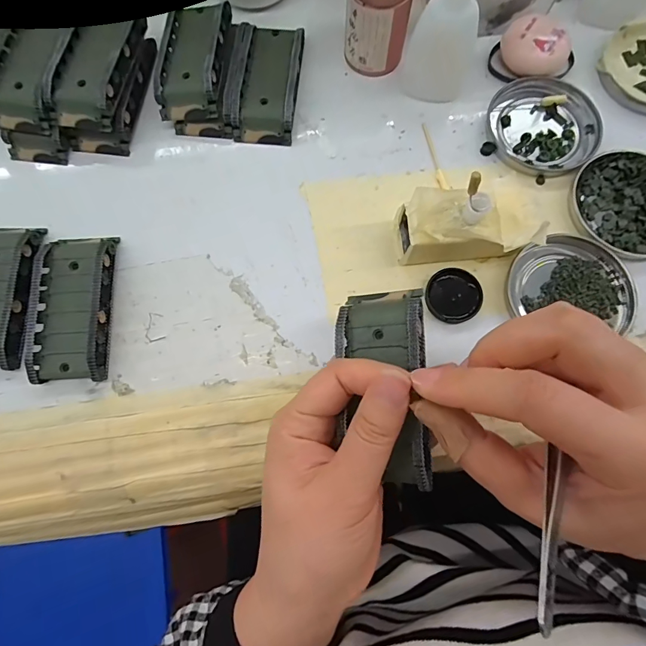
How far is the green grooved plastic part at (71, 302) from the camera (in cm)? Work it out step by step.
Edge pixels: (76, 239), (64, 379)
Physical size ≈ 9.0 cm
Size in the image = √((76 - 64)² + (379 - 239)²) = 141 px
Focal length ≈ 400 px
Depth = focal length · physical size / size in the image = 400 · 9.0 / 141 = 25.5 cm
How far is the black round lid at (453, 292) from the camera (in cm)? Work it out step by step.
Edge pixels: (424, 296), (483, 296)
Physical size ≈ 3.9 cm
Size in the image = 483 - 424 = 59 px
Depth = focal length · physical size / size in the image = 400 · 3.9 / 59 = 26.4 cm
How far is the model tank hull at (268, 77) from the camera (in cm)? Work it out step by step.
Edge pixels: (268, 28), (254, 143)
Physical size ≈ 8.6 cm
Size in the image = √((268 - 254)² + (143 - 28)²) = 116 px
Depth = focal length · physical size / size in the image = 400 · 8.6 / 116 = 29.7 cm
